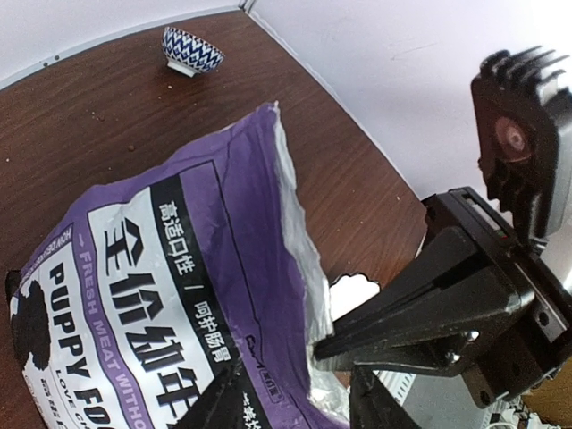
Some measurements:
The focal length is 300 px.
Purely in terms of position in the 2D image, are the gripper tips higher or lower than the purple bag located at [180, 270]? lower
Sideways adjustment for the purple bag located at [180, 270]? 5.6 centimeters left
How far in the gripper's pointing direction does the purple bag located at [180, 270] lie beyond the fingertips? roughly 5.0 centimeters
